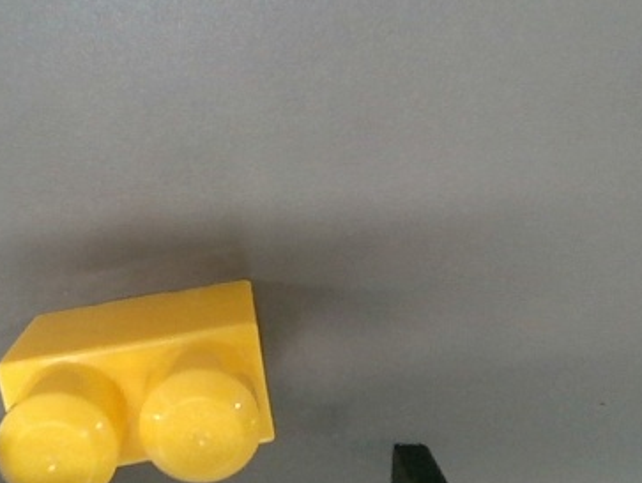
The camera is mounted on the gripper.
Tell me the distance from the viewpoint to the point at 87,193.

I'd estimate 18.1 cm.

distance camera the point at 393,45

The camera is 18.5 cm from the point at 393,45.

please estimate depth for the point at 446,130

I'd estimate 19.3 cm.

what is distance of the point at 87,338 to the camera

It's roughly 16.4 cm from the lens.

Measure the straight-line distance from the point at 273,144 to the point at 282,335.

Close to 5.5 cm.

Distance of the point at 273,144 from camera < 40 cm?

yes

